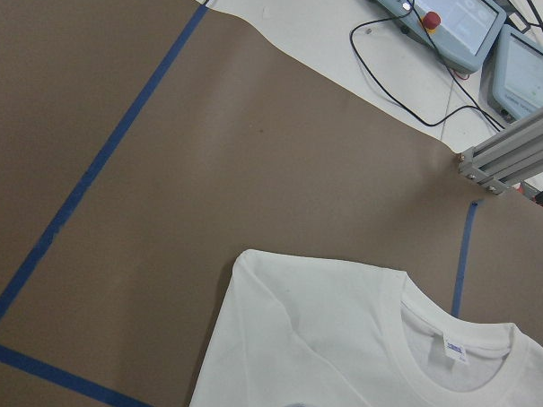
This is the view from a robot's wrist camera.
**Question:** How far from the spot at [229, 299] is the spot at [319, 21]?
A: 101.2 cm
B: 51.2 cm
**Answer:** B: 51.2 cm

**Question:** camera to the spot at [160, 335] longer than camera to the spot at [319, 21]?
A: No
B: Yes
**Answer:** A: No

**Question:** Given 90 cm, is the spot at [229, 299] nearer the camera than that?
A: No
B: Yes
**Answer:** B: Yes

